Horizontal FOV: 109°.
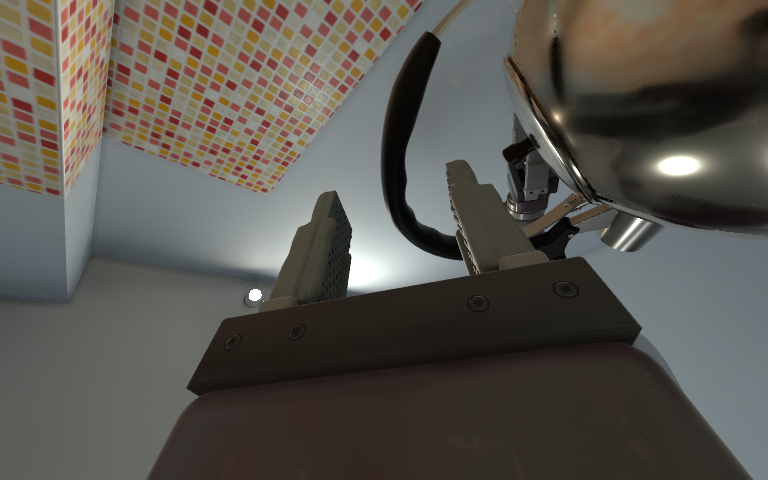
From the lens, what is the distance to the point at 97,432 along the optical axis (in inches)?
38.04

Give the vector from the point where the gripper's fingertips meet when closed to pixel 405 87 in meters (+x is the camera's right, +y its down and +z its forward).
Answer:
(0.003, -0.045, -0.030)

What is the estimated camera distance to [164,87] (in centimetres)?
61.2

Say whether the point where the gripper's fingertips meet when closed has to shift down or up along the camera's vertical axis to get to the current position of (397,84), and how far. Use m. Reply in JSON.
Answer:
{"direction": "up", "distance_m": 0.048}

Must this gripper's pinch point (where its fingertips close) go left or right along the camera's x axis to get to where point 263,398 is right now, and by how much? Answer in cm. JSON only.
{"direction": "left", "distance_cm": 3.0}

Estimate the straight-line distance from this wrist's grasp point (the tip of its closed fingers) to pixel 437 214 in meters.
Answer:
1.07

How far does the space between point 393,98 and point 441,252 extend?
0.10 metres

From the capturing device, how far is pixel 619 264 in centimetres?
165.5

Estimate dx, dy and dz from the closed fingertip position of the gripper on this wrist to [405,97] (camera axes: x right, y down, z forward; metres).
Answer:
(0.004, -0.041, -0.029)

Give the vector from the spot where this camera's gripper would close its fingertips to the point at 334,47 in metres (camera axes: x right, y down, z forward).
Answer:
(-0.111, -0.386, 0.431)

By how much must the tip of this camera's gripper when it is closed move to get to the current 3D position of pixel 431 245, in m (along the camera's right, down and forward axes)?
(0.025, 0.026, 0.025)

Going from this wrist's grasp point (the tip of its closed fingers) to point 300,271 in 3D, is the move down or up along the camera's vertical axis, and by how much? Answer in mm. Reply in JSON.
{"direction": "down", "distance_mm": 34}

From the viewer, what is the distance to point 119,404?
40.53 inches

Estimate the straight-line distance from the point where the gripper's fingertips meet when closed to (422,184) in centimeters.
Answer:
88.9

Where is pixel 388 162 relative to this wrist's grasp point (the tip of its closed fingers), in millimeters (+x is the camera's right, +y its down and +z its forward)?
(-4, -17, -11)

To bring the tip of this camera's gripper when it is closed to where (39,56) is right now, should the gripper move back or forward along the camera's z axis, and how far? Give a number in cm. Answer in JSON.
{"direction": "forward", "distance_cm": 21.5}

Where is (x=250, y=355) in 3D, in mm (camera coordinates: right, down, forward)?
(-32, 27, 65)

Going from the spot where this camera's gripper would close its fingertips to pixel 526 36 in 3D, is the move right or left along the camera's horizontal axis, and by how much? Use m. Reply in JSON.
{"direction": "right", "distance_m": 0.053}
